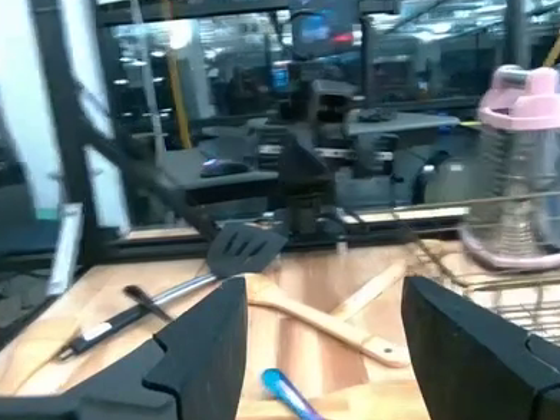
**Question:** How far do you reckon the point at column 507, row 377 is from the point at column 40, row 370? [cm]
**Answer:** 51.7 cm.

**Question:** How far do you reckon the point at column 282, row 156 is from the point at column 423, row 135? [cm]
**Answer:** 72.5 cm.

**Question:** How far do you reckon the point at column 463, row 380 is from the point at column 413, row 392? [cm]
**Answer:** 34.5 cm.

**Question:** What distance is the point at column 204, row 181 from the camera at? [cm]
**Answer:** 109.6 cm.

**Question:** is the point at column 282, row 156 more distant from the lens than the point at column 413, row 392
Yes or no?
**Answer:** Yes.

